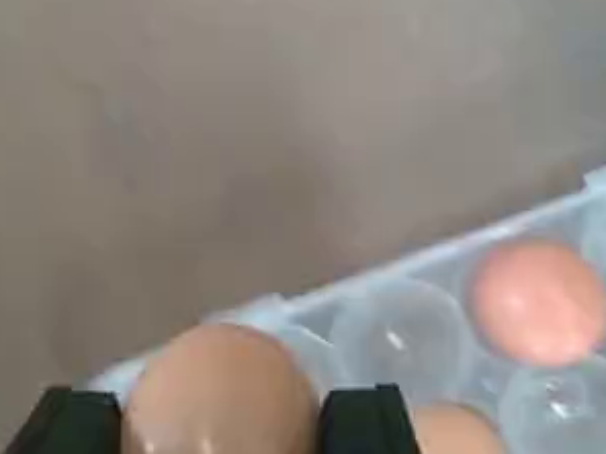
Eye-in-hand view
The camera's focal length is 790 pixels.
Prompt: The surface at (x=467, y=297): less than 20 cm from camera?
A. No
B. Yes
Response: A

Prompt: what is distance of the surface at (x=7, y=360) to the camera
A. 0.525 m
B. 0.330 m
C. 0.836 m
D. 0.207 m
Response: B

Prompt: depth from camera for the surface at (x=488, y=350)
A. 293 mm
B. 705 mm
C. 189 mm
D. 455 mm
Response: A

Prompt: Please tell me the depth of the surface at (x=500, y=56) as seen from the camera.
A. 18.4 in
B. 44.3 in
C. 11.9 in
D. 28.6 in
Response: C

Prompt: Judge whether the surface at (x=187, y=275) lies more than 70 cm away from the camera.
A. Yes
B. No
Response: B

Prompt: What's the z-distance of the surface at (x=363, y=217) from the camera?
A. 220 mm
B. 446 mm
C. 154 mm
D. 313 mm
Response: D

